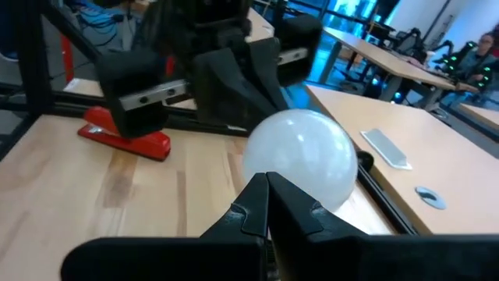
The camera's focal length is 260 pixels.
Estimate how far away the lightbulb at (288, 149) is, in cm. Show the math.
True size ≈ 5.6 cm
Opposite edges: (250, 137), (356, 172)
Size in pixels = √((356 − 250)² + (172 − 137)²) = 112 px
Depth = focal length × true size / size in pixels = 260 × 5.6 / 112 = 13.0 cm
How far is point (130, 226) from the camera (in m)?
0.375
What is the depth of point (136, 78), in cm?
17.1
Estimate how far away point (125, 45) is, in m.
1.932
